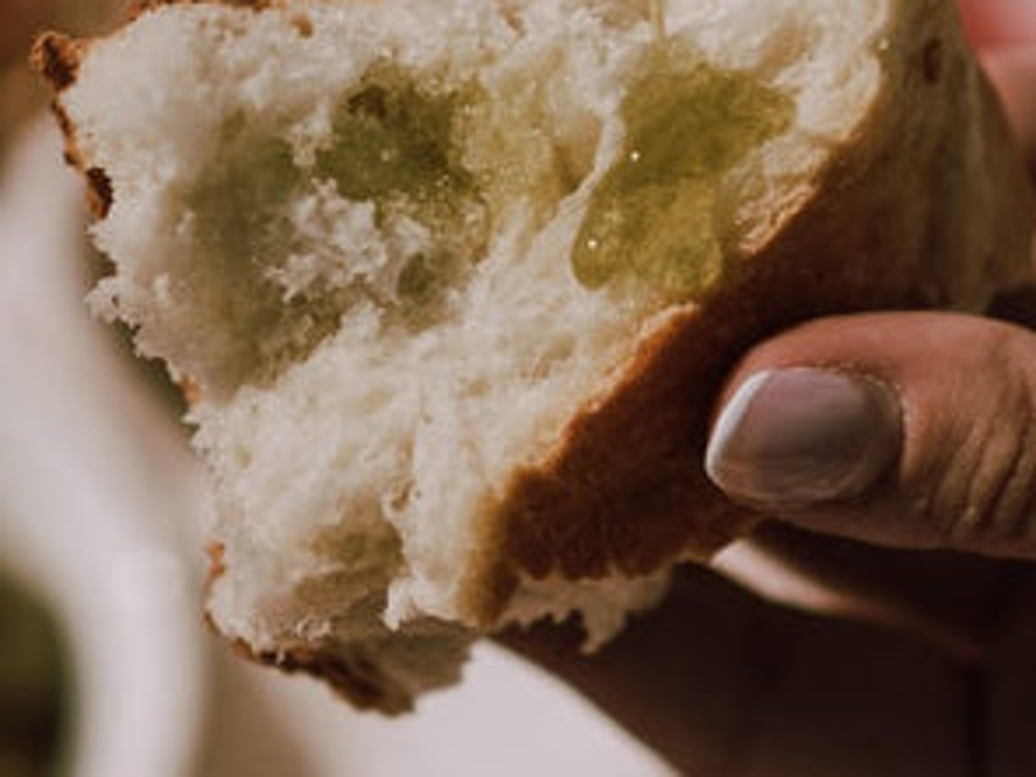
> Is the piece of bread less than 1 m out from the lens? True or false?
true
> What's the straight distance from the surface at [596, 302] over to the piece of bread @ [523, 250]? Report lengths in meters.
0.011 m
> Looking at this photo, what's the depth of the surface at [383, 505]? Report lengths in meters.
0.441 m
